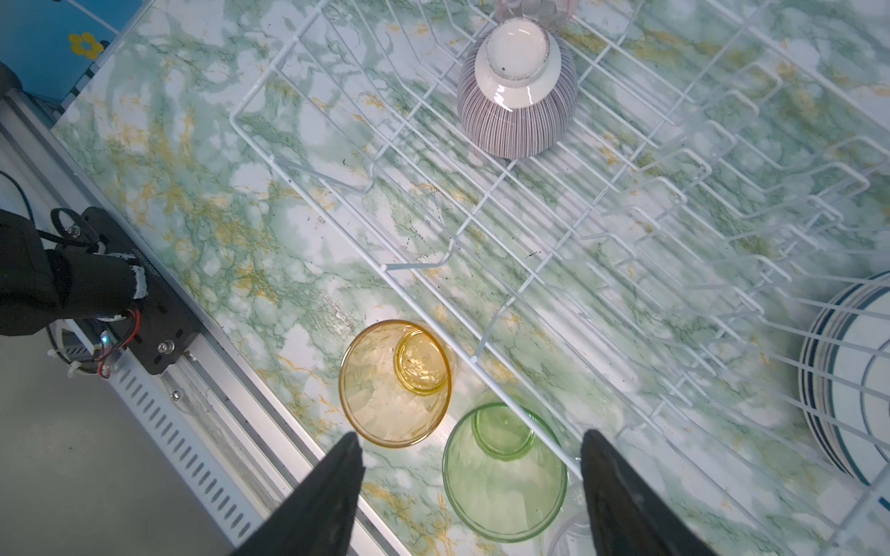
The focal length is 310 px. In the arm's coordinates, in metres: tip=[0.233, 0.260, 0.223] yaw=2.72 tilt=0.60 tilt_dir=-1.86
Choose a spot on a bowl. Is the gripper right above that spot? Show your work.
Bowl: pixel (517, 87)
Spot straight below the gripper: (486, 353)
Error right in the picture ≈ 0.029 m
Error up in the picture ≈ 0.201 m
Picture right, in the arm's axes = (cos(yaw), sin(yaw)) = (cos(2.72), sin(2.72)) = (-0.912, 0.409)
Picture up, in the arm's axes = (-sin(yaw), cos(yaw)) = (-0.409, -0.912)
Move = error right · picture right + error up · picture up = 0.029 · (-0.912, 0.409) + 0.201 · (-0.409, -0.912) = (-0.109, -0.171) m
Target = tip + move = (0.233, 0.260) + (-0.109, -0.171) = (0.124, 0.089) m
Distance to move = √((-0.109)² + (-0.171)²) = 0.203 m
Lined up (within 0.02 m)? 0.203 ≥ 0.02, so no
